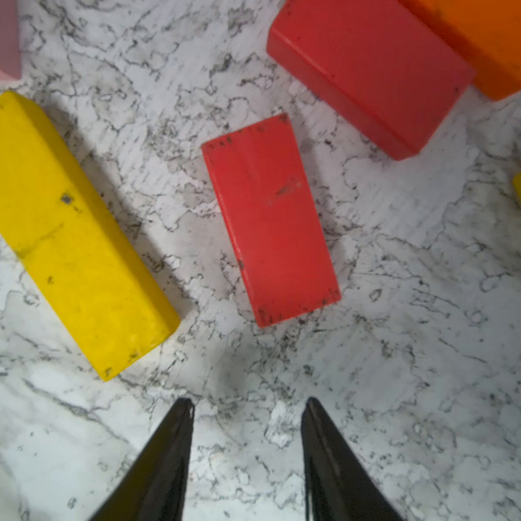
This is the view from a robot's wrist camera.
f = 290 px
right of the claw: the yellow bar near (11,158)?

No.

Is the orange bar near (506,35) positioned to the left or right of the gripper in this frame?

Right.

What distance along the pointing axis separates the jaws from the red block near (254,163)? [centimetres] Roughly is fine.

Around 3 cm.

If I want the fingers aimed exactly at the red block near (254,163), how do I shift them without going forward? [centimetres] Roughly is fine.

Right: 0 cm, up: 7 cm.

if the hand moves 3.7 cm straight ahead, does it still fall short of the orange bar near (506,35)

Yes.

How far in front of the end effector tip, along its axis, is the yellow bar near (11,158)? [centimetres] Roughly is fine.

Around 3 cm.

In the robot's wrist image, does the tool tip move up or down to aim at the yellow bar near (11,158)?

Up.

